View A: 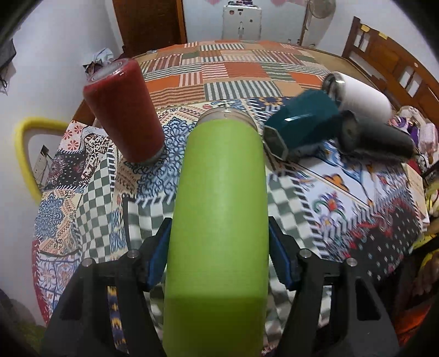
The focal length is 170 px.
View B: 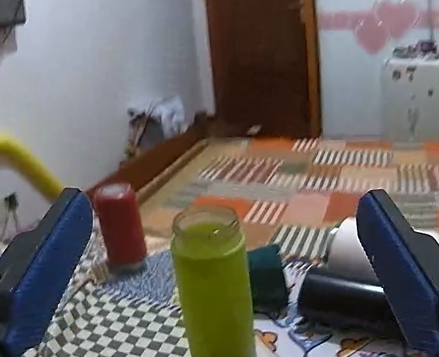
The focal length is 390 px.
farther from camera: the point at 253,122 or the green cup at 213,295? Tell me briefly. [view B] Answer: The point at 253,122 is the farther one.
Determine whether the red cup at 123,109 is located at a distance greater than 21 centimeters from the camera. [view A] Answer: no
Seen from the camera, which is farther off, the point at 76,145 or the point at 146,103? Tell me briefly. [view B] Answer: The point at 146,103 is further away.
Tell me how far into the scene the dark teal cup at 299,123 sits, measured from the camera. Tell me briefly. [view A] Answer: Roughly 15.3 centimeters from the viewpoint.
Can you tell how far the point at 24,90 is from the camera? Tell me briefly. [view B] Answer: I'd say 146.3 centimeters.
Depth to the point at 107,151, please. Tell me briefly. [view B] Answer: 205.9 centimeters or so.
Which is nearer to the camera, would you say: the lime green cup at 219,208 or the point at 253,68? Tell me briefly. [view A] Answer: The lime green cup at 219,208, by the look of it.
